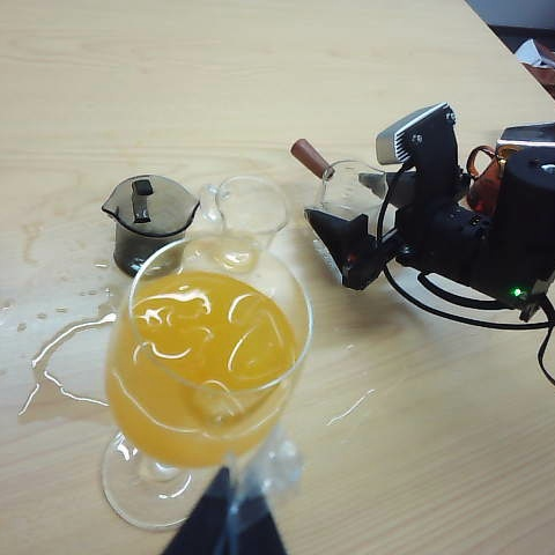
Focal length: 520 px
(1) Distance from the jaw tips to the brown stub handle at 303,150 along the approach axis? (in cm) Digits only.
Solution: 43.0
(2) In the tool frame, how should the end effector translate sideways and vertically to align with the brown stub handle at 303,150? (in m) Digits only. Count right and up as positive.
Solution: [0.021, -0.055]
